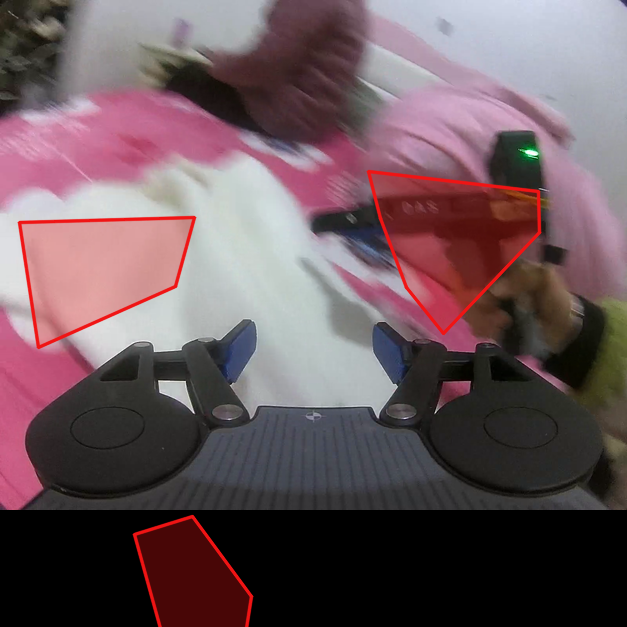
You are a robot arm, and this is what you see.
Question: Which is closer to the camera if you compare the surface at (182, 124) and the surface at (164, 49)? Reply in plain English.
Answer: That's the surface at (182, 124).

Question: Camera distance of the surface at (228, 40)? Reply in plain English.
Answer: Looks like 49 in.

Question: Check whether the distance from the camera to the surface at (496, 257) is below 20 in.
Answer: Yes

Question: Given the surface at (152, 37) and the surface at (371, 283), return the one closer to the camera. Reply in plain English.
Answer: It's the surface at (371, 283).

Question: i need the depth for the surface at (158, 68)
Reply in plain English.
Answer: That's 43 in.

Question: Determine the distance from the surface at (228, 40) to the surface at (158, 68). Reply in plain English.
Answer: 17 in or so.

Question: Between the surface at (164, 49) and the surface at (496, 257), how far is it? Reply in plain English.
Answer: About 62 in.

